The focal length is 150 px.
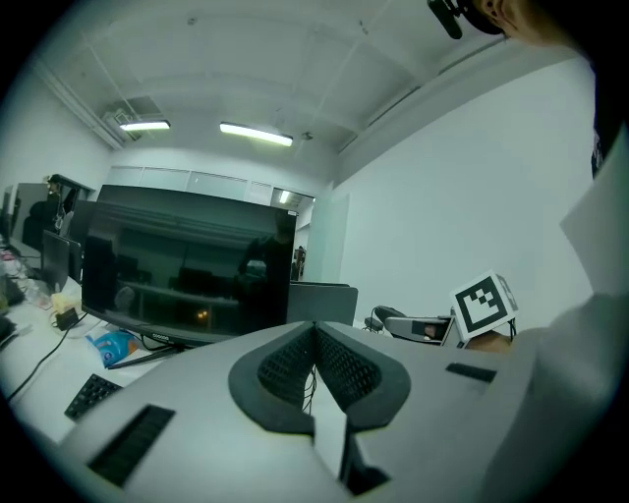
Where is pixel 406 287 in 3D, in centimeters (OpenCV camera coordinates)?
(98.0, 39.1, 142.2)

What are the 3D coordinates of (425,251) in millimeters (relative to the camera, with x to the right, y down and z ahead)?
(1094, 10, 1281)

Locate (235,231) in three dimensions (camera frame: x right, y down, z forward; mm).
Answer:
(-209, -52, 361)

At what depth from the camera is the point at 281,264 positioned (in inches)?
16.05

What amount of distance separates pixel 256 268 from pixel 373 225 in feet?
6.364

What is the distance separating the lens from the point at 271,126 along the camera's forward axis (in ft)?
9.257

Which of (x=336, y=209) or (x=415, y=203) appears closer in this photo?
(x=415, y=203)

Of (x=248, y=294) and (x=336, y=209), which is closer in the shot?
(x=248, y=294)

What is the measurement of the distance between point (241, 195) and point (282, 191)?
3.141ft

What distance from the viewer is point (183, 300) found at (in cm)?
30.0

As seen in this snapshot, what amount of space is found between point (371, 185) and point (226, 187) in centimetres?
287.9

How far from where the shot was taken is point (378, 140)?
2443 millimetres

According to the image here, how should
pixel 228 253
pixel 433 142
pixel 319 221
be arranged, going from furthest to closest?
pixel 319 221 > pixel 433 142 > pixel 228 253

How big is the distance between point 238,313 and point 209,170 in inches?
143.45

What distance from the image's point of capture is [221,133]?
2.637 meters

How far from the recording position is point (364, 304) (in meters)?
1.951

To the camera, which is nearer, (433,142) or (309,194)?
(433,142)

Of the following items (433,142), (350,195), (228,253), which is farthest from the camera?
(350,195)

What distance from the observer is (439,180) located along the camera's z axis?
114.3 cm

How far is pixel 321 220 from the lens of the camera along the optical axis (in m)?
3.170

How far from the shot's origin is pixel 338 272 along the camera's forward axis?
2.642 metres

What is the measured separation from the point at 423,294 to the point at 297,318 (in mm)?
1355

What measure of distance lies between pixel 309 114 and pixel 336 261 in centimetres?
323.1
